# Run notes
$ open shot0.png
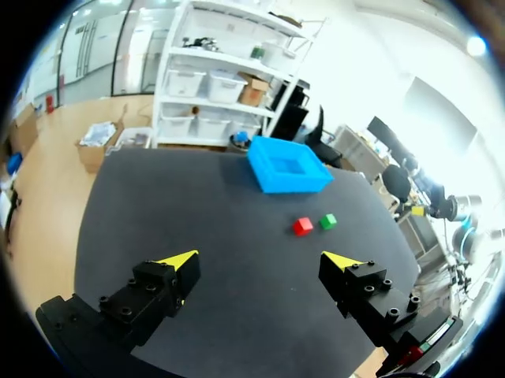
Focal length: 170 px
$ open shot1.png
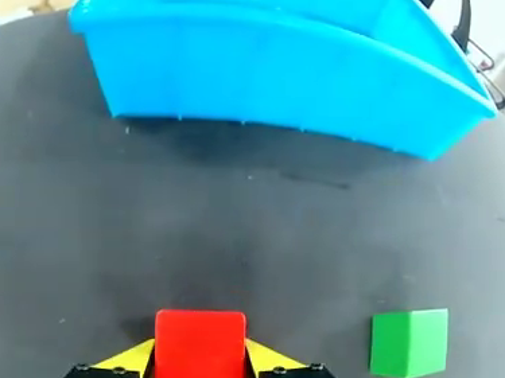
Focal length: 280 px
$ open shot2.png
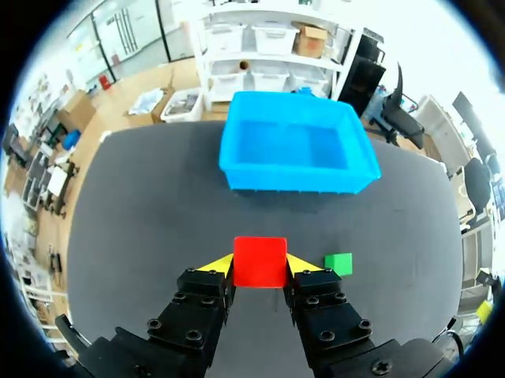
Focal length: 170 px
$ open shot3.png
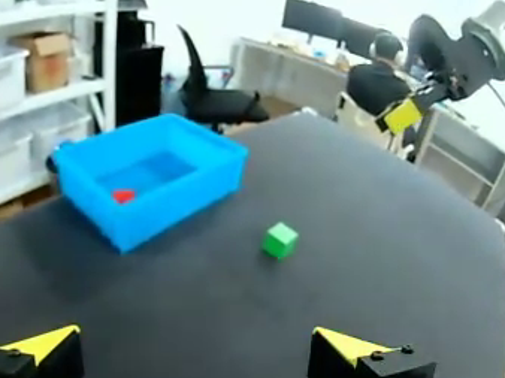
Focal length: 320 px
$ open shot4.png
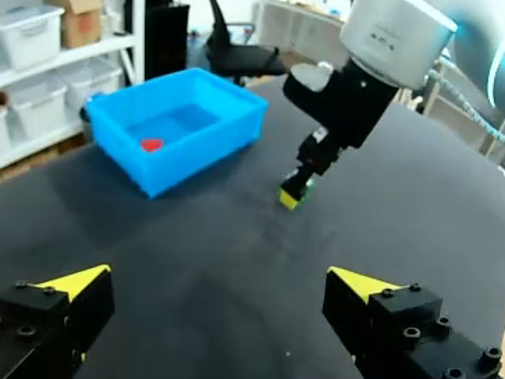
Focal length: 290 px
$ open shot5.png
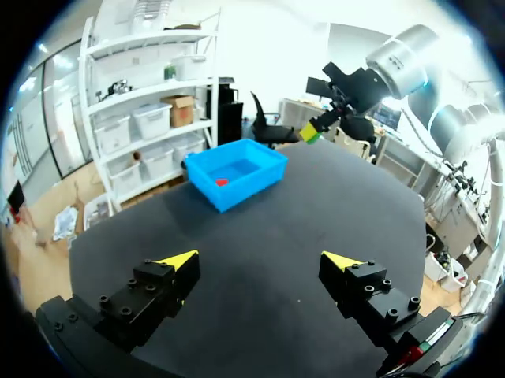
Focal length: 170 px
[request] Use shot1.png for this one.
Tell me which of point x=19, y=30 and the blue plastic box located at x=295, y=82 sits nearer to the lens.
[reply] the blue plastic box located at x=295, y=82
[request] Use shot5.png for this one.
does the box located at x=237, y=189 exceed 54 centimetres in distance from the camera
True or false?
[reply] false
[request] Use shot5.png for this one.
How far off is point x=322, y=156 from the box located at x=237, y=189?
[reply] 47.3 centimetres
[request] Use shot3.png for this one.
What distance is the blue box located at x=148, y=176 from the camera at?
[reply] 47.4 centimetres
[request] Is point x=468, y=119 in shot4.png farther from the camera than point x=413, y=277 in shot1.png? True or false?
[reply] true
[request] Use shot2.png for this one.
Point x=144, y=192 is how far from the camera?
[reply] 24.3 centimetres
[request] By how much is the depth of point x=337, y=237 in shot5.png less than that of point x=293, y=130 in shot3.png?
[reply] 44.4 centimetres
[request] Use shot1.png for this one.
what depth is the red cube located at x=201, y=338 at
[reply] 7.9 centimetres
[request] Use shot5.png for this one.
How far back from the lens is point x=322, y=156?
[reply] 67.6 centimetres
